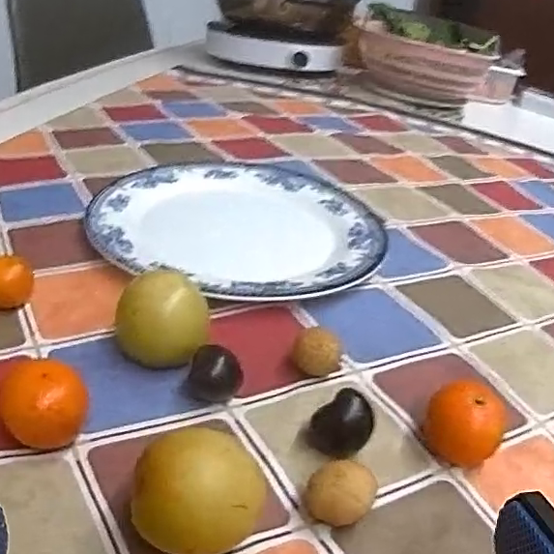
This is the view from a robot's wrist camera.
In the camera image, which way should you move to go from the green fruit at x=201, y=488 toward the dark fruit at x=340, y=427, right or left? right
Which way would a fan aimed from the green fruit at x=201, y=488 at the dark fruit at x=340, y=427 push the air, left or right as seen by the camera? right
